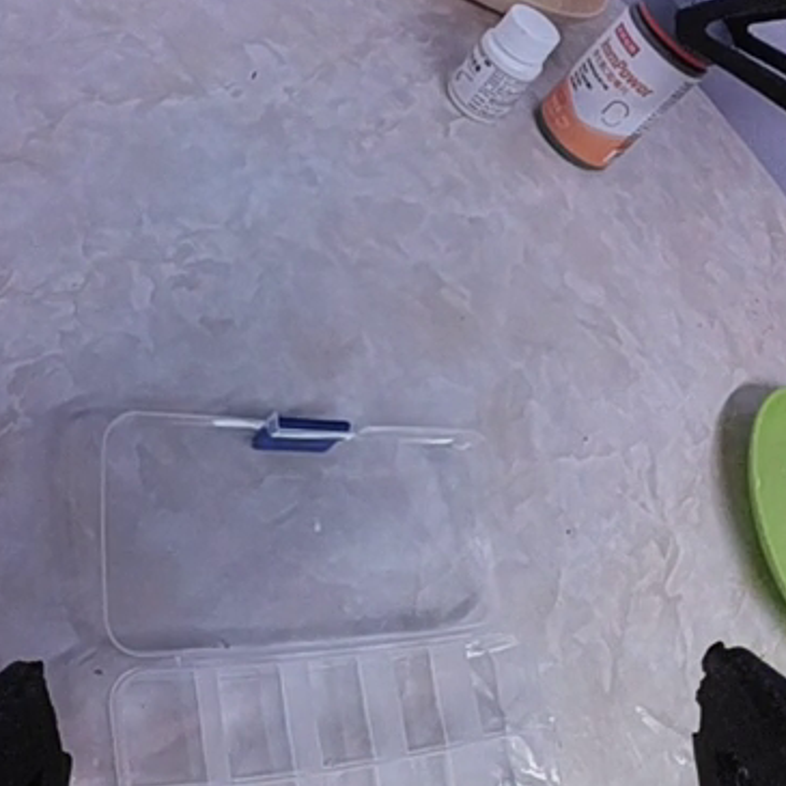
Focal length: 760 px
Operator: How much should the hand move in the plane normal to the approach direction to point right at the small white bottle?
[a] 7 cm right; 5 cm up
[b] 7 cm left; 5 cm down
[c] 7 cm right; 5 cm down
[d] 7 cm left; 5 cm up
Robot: a
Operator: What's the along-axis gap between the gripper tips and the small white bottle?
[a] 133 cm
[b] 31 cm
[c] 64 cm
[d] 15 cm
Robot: b
